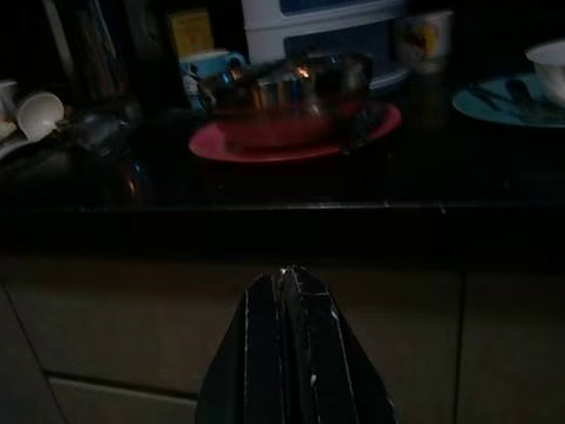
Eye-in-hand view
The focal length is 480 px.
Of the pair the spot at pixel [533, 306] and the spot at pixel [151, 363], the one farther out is the spot at pixel [151, 363].
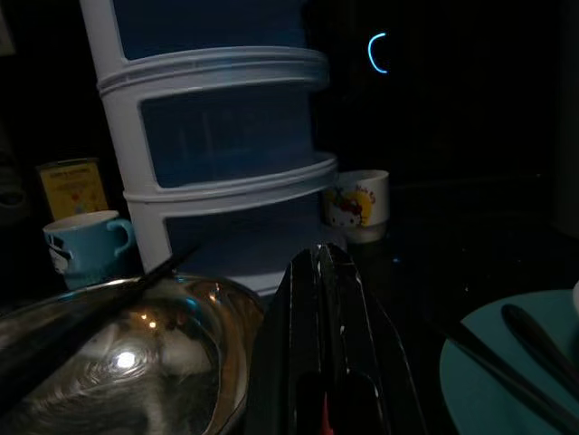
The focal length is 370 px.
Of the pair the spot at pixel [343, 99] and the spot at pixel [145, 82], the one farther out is the spot at pixel [343, 99].
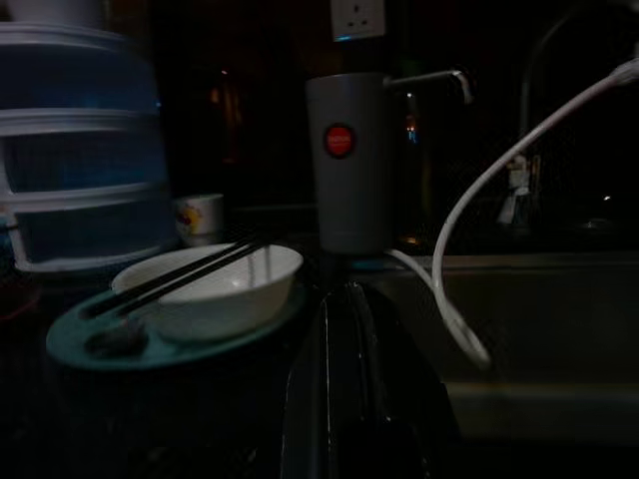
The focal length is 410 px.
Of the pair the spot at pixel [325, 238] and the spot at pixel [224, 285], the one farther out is the spot at pixel [325, 238].
